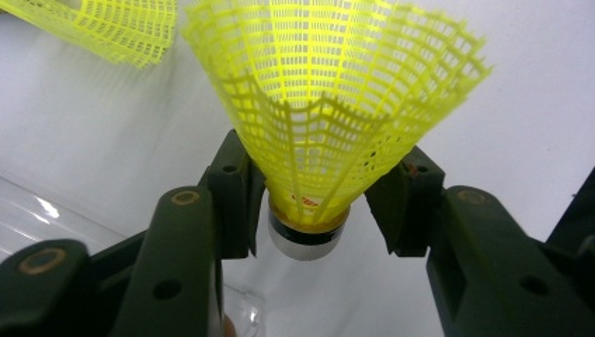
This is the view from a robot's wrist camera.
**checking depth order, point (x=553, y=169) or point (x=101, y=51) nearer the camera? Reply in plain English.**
It's point (x=101, y=51).

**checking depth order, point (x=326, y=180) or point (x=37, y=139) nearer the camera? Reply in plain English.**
It's point (x=326, y=180).

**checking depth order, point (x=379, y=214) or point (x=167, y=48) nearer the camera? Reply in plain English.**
It's point (x=379, y=214).

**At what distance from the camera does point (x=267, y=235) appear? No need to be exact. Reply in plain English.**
Looks like 15 centimeters.

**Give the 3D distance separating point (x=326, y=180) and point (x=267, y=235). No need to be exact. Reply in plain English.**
About 8 centimeters, straight-line.

